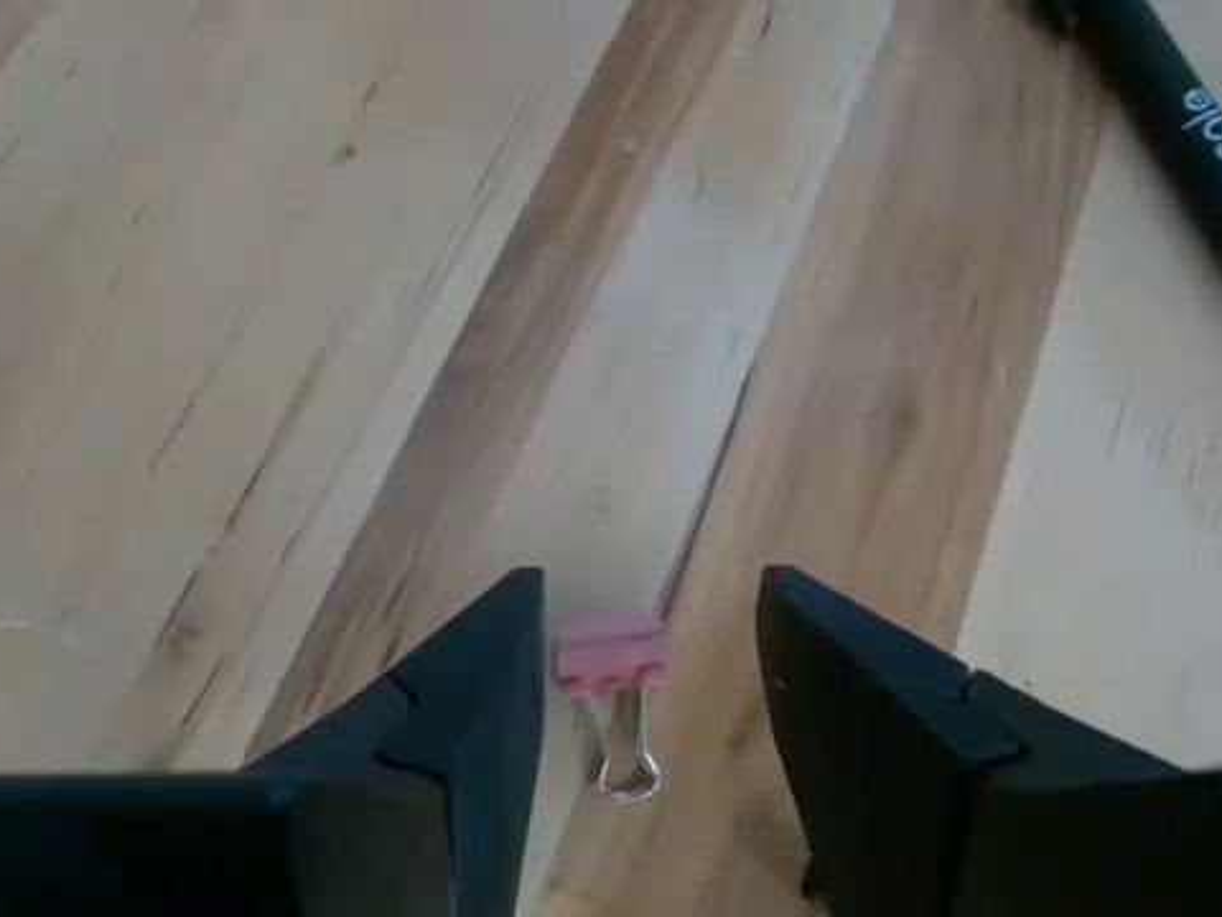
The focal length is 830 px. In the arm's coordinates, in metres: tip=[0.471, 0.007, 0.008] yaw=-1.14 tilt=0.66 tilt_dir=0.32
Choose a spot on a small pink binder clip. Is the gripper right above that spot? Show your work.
Small pink binder clip: pixel (609, 655)
Spot straight below the gripper: (652, 612)
Gap right in the picture: about -0.007 m
Gap up in the picture: about -0.006 m
Picture right, in the arm's axes = (cos(yaw), sin(yaw)) = (cos(-1.14), sin(-1.14)) = (0.418, -0.909)
Picture up, in the arm's axes = (-sin(yaw), cos(yaw)) = (0.909, 0.418)
Move = gap right * picture right + gap up * picture up = -0.007 * (0.418, -0.909) + (-0.006) * (0.909, 0.418) = (-0.008, 0.004) m
New position = tip + move = (0.471, 0.007) + (-0.008, 0.004) = (0.463, 0.011) m
Length of the move = sqrt((-0.008)^2 + 0.004^2) = 0.009 m
Lined up (within 0.02 m)? 0.009 < 0.02, so yes
